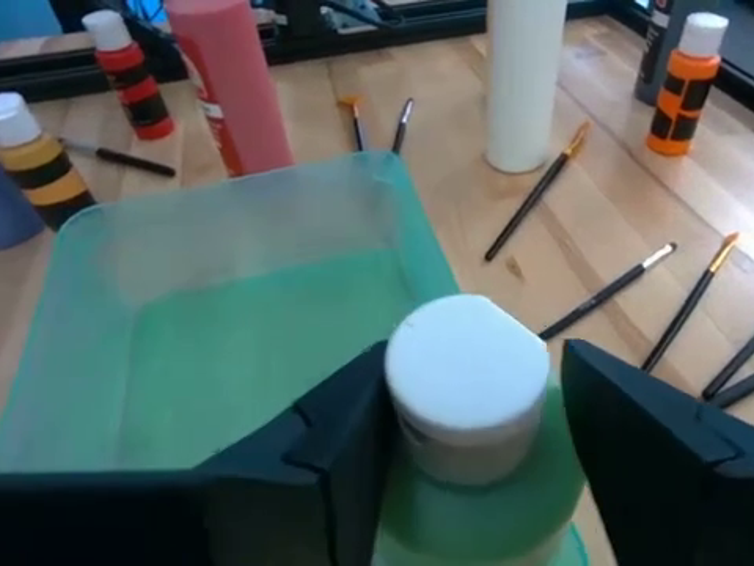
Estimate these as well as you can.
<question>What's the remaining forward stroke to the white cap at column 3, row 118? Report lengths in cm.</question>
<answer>About 21.0cm.</answer>
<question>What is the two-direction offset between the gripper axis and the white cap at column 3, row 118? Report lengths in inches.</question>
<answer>10.4in left / 1.5in up.</answer>
